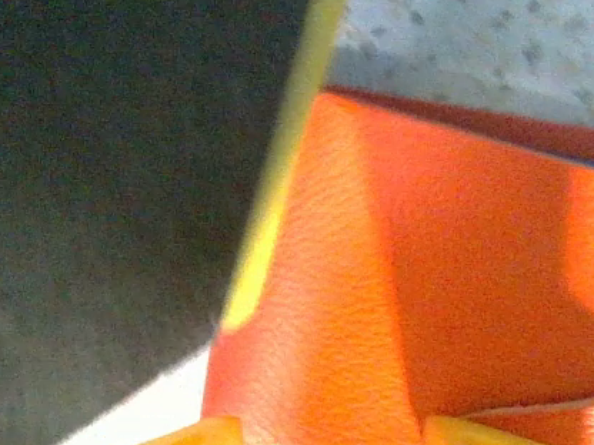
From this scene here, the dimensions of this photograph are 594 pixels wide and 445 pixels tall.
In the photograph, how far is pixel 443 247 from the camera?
3.30 inches

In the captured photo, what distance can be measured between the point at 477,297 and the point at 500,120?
0.029m

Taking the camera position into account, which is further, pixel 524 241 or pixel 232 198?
pixel 524 241

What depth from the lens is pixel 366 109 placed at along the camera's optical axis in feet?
0.289

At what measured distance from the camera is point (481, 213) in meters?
0.081

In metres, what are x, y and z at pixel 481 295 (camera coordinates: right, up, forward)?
(0.028, -0.011, 0.082)

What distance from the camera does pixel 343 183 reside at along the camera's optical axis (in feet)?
0.296

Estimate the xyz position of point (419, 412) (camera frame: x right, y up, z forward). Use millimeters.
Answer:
(19, -30, 87)

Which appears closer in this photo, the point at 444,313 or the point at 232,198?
the point at 232,198

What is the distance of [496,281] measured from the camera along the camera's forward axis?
0.081 meters

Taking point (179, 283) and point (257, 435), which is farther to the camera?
point (257, 435)

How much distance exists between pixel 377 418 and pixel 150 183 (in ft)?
0.214

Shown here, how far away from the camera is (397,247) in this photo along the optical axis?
87 mm

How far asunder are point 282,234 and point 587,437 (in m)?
0.056

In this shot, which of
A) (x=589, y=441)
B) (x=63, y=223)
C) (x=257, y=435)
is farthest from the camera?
(x=257, y=435)

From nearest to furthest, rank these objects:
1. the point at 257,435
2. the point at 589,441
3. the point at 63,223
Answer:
the point at 63,223 → the point at 589,441 → the point at 257,435

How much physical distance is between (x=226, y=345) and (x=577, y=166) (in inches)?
2.70

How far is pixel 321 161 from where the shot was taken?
0.304 ft

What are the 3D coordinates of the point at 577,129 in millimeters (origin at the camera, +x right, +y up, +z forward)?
(43, 14, 84)

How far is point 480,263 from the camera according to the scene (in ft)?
0.267

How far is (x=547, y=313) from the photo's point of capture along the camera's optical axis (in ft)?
0.257

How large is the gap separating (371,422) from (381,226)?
32 mm
